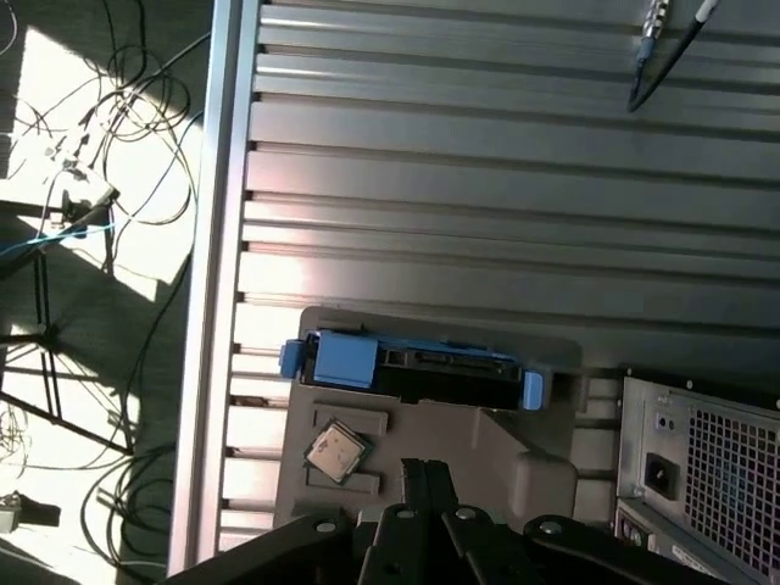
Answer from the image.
The range from the camera to the ribbed metal worktop is 380 mm.
To grasp the small square chip, the gripper must open about 37 mm.
Of the disk and the small square chip, the camera is closer to the disk.
The straight-line distance between the ribbed metal worktop at (489, 183) and the small square chip at (334, 450) is 236 mm.
From the lens, the grey holder is about 324 mm away.
The camera is separated from the vented computer case by 289 mm.
